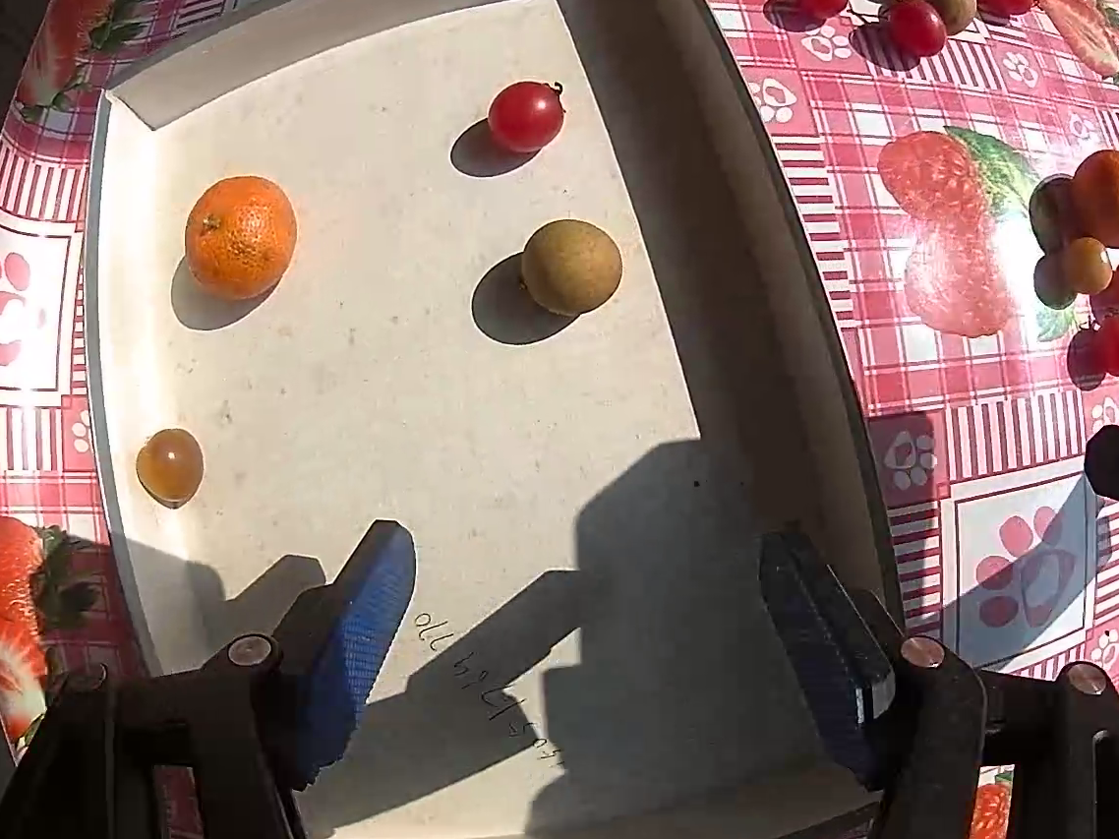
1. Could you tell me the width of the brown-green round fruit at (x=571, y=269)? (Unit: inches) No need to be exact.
approximately 1 in
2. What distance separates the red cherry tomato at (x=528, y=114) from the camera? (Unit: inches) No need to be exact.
approximately 6 in
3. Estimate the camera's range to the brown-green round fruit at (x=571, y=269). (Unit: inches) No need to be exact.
approximately 6 in
